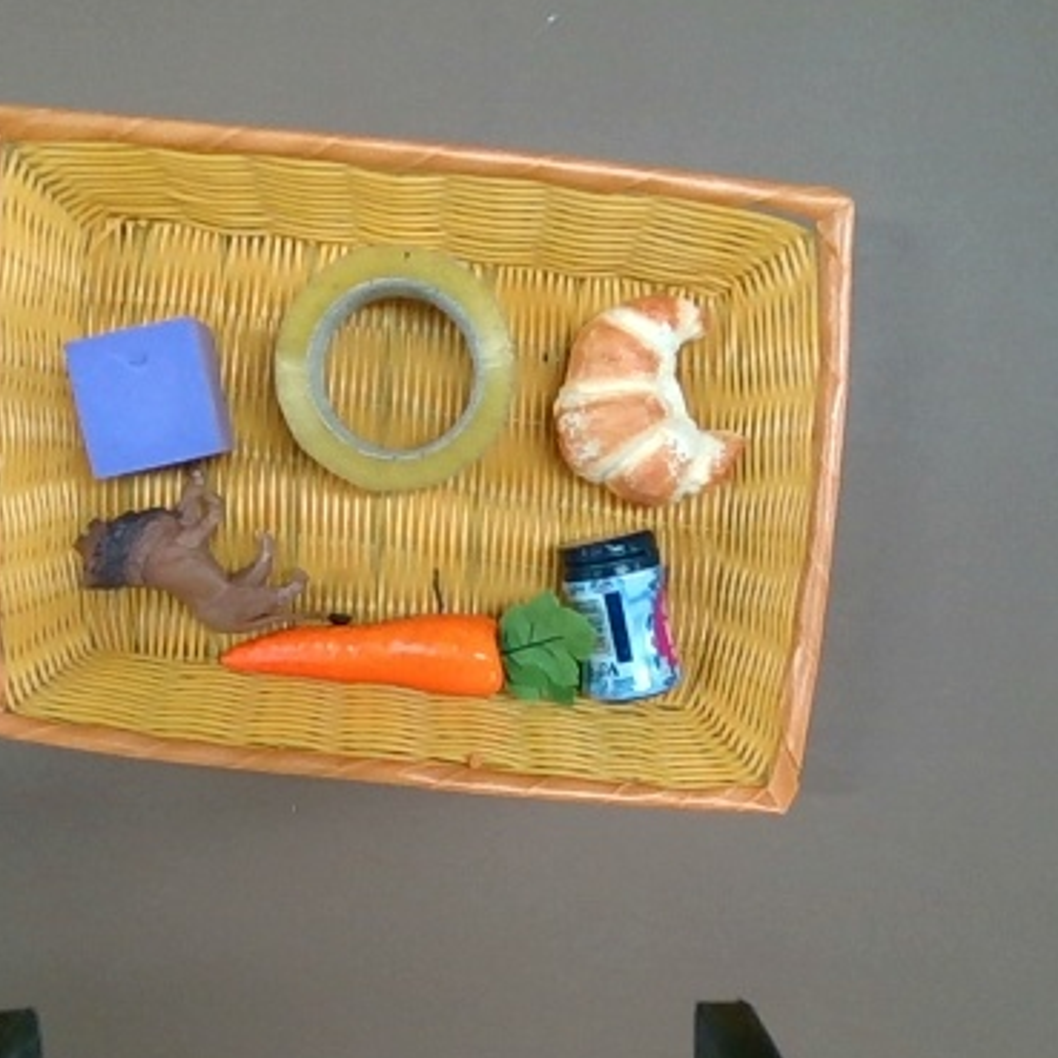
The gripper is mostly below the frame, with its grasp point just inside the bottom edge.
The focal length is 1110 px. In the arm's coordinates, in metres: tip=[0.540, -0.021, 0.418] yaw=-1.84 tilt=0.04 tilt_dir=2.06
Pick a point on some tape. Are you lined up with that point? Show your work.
Tape: at (377, 270)
Where the gripper would land: (436, 627)
Error right in the image ~ -0.024 m
Error up in the image ~ 0.168 m
Image right, in the arm's axes = (cos(yaw), sin(yaw)) = (cos(-1.84), sin(-1.84)) = (-0.266, -0.964)
Image up, in the arm's axes = (-sin(yaw), cos(yaw)) = (0.964, -0.266)
Move = error right * image right + error up * image up = -0.024 * (-0.266, -0.964) + 0.168 * (0.964, -0.266) = (0.168, -0.022) m
New position = tip + move = (0.540, -0.021) + (0.168, -0.022) = (0.708, -0.043) m
Distance to move = sqrt(0.168**2 + (-0.022)**2) = 0.169 m
Lined up (within 0.02 m)? 0.169 >= 0.02, so no
